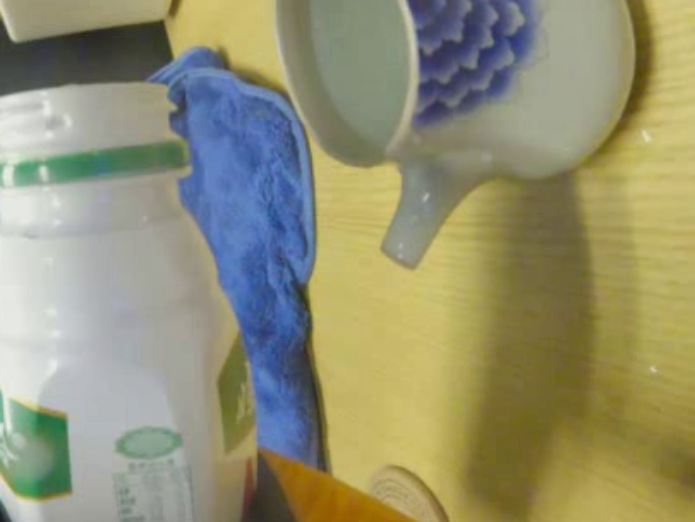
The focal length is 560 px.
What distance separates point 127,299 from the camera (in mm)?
83

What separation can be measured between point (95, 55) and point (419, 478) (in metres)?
0.51

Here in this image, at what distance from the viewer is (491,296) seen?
0.21 m

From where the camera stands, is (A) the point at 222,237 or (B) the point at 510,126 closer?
(B) the point at 510,126

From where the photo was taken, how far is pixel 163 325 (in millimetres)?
87

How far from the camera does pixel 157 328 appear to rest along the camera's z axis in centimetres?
8.6

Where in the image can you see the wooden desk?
(663,321)

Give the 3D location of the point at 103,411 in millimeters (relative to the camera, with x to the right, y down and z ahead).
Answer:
(-38, 29, 80)

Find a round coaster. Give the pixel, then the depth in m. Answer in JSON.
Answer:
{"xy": [407, 497], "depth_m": 0.279}

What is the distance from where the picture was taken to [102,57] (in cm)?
47.5

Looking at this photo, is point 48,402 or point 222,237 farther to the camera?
point 222,237

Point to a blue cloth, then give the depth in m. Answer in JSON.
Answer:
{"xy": [253, 249], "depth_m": 0.379}

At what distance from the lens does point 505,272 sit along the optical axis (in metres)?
0.20

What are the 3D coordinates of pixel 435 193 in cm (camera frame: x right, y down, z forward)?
(2.0, -1.6, 12.2)

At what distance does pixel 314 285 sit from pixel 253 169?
0.10 meters

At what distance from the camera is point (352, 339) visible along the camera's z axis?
33.4 cm

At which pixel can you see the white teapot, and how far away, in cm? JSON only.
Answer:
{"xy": [457, 50], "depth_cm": 9.2}

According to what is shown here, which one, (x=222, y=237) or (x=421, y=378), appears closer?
(x=421, y=378)

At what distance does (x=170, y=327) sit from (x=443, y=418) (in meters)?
0.20

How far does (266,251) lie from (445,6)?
0.29 metres

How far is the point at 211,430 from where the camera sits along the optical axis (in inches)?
3.67

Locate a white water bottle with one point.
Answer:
(112, 388)
